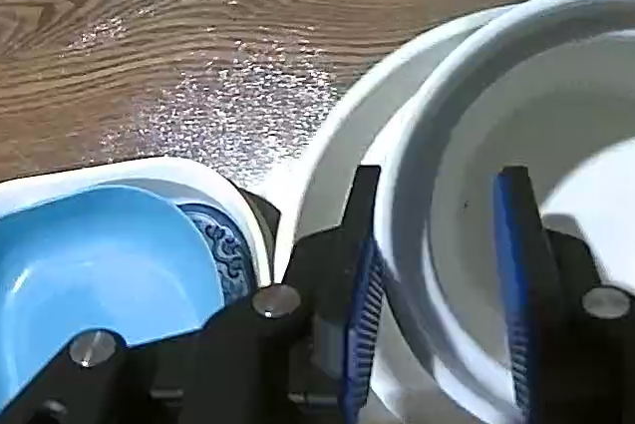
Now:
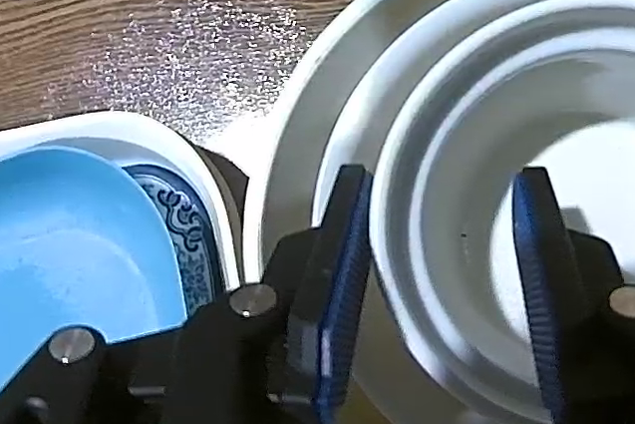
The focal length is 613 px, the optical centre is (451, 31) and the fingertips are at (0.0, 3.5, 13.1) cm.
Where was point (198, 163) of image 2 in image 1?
[242, 203]
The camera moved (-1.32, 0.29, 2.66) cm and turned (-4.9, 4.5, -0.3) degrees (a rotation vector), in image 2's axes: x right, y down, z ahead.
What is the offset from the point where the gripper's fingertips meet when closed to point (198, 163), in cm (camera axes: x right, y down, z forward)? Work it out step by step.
Match in image 1: (242, 203)
Lens distortion: too large to triangulate
Depth by eye ≈ 15.1 cm
Right of the camera ≈ -6.8 cm
Down from the camera ≈ 3.5 cm
Offset = (right, down, depth) − fingertips = (-6.8, 3.5, 15.1) − (0.0, 3.5, 13.1) = (-6.8, 0.0, 2.0) cm
Between the fingers? no
